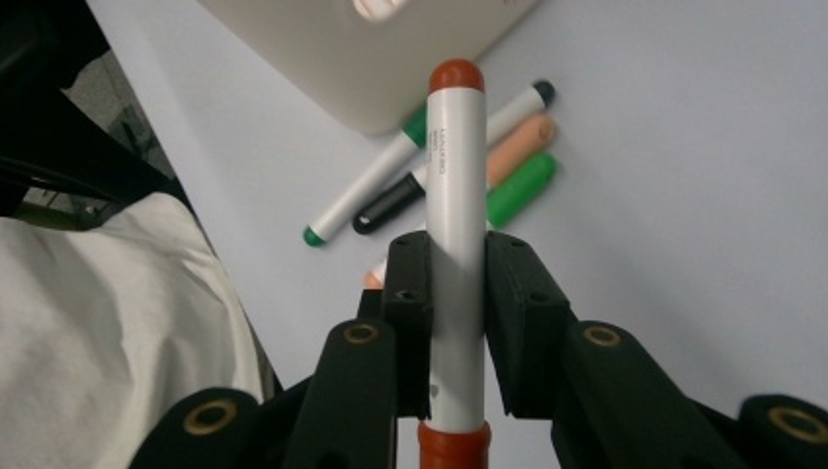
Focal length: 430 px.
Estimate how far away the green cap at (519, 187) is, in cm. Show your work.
Physical size ≈ 1.7 cm
Endpoints: (508, 176), (531, 201)
Size in the image = sqrt((531 - 508)^2 + (201 - 176)^2) = 34 px
Depth = focal length * physical size / size in the image = 430 * 1.7 / 34 = 21.5 cm
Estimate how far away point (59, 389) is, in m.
0.310
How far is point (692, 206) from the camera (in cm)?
20.5
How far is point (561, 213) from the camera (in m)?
0.225
